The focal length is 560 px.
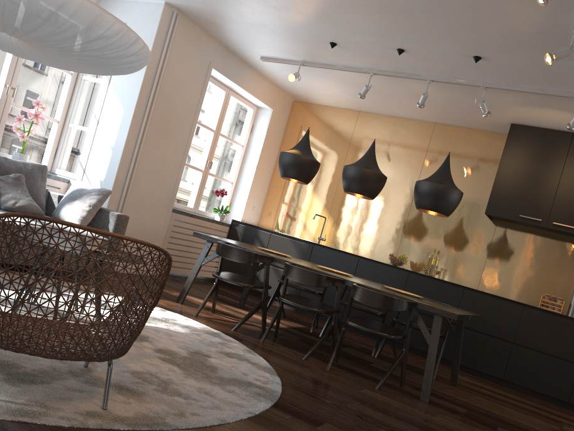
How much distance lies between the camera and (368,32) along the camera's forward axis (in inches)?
196

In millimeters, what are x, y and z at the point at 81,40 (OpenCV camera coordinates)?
(-976, -831, 2714)

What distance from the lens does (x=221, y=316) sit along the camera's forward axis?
5072 mm

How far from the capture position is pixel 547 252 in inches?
247

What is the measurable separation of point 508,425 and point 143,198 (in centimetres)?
416

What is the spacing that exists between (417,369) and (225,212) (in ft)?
11.1

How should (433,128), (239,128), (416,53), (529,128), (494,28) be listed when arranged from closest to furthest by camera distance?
(494,28) → (416,53) → (529,128) → (433,128) → (239,128)

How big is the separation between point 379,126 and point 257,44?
7.05 feet

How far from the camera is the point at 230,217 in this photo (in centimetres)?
780

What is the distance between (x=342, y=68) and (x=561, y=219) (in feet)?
9.23

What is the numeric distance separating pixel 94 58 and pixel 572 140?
5.02 metres

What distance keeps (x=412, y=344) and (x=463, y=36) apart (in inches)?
129

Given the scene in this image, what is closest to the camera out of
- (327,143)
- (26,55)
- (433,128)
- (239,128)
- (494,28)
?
(26,55)

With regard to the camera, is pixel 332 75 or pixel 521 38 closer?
pixel 521 38

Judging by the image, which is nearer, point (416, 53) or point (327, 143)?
point (416, 53)

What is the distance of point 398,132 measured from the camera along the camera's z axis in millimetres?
7368

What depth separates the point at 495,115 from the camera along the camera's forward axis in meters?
6.18

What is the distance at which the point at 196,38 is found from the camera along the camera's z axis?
244 inches

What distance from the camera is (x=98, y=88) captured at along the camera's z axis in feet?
165

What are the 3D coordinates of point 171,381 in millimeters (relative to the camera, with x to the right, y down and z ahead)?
(-587, 842, 2792)

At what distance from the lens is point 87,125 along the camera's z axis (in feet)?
164

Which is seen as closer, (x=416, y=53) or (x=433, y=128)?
(x=416, y=53)

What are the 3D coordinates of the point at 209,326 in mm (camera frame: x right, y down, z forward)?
(-623, 898, 4466)
